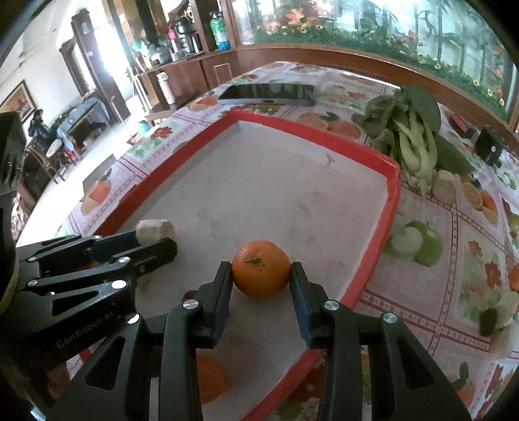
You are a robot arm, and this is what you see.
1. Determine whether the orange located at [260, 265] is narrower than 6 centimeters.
yes
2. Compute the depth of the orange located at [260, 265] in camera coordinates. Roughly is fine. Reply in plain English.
The depth of the orange located at [260, 265] is 0.10 meters.
